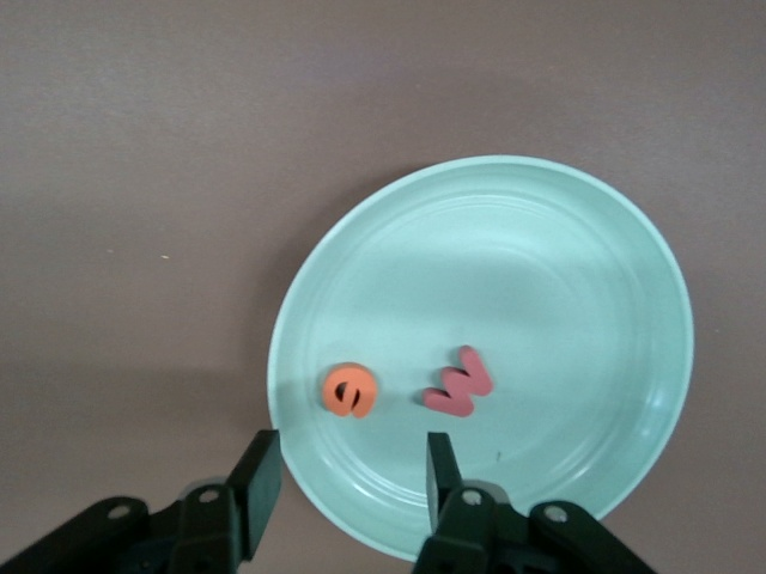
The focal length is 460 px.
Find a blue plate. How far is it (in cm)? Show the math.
Pixel: (520, 260)
Opposite edges: (269, 397), (688, 302)
Size in pixels = sqrt((688 - 269)^2 + (397 - 302)^2) = 430 px
Physical size: about 19.4 cm
Depth = focal length * physical size / size in pixels = 460 * 19.4 / 430 = 20.8 cm
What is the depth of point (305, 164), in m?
0.207
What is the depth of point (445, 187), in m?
0.200
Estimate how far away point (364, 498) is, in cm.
22.9
